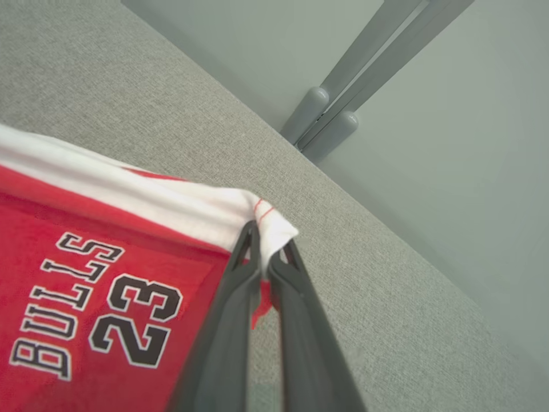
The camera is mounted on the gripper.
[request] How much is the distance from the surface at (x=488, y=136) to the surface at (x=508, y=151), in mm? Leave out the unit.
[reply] 38
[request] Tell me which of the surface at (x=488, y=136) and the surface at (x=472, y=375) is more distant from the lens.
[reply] surface at (x=488, y=136)
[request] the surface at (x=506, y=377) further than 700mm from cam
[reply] No
